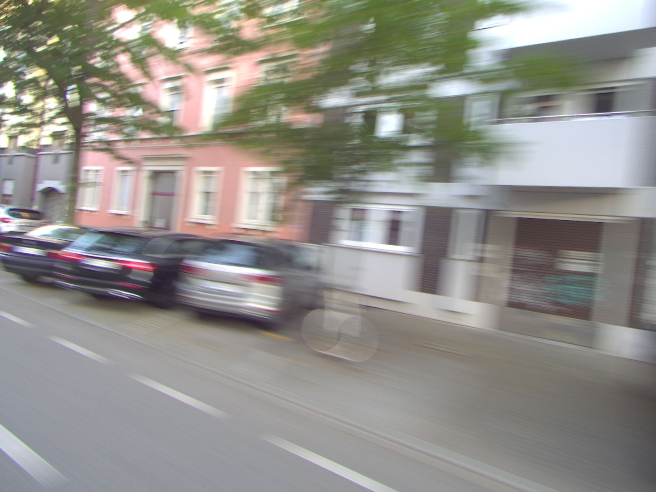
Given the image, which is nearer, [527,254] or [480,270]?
[527,254]

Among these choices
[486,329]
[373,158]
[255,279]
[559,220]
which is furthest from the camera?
[486,329]

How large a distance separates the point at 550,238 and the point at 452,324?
3.02 meters

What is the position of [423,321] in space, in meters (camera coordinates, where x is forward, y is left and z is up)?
(9.98, -2.40, -1.82)

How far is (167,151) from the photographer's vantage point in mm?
17270

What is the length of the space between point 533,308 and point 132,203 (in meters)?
16.6

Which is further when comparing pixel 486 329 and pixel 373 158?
pixel 486 329

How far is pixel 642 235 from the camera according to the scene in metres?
7.92

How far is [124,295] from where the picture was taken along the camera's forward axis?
707 centimetres

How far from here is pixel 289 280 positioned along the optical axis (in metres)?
7.28

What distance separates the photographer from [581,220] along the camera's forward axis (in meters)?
8.61

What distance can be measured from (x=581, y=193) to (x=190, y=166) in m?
13.5

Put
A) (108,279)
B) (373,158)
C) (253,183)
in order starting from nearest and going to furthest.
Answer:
(373,158) → (108,279) → (253,183)

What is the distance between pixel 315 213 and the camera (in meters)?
12.7

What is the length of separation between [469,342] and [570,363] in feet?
5.99

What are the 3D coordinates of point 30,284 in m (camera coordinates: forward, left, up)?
(9.24, 6.48, -0.83)

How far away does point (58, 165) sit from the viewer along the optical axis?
75.1 ft

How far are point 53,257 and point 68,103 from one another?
485cm

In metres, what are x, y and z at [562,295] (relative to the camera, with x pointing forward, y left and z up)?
(8.70, -5.24, -1.07)

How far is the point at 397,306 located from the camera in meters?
10.9

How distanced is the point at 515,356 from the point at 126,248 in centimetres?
729

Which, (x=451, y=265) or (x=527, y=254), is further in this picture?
(x=451, y=265)

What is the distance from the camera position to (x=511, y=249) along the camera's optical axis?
30.8 feet
